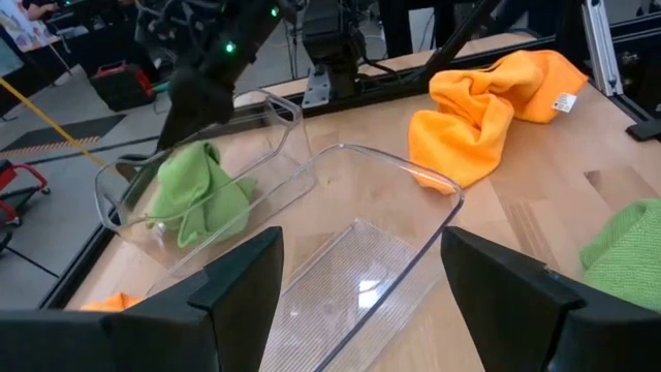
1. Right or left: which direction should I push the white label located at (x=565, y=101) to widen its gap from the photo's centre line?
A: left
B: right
B
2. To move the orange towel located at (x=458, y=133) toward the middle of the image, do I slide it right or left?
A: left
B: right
A
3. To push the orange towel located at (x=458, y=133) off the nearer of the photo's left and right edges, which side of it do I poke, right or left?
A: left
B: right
A
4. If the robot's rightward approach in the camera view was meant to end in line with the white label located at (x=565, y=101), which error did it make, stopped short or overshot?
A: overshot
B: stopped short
B
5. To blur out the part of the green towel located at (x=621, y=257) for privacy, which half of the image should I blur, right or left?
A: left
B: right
B
